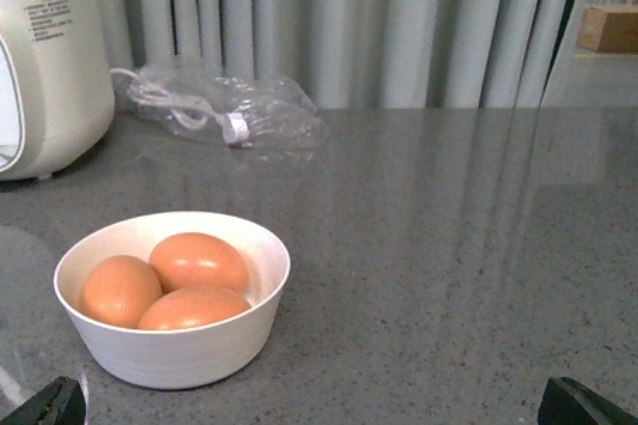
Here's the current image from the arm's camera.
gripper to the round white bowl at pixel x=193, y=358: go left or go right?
Pretty sure it's left.
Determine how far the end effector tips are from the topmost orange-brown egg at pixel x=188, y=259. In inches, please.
About 8.2 in.
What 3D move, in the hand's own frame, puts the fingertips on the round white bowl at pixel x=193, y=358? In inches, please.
It's 1.4 in left, 3.5 in down and 4.7 in forward in the gripper's frame.
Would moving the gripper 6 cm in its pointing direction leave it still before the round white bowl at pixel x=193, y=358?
Yes.
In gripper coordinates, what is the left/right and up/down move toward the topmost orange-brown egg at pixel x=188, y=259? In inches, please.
Go 1.8 in left and 3.1 in down.
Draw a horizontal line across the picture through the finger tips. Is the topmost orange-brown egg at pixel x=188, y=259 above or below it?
In the picture, the topmost orange-brown egg at pixel x=188, y=259 is above the finger tips.
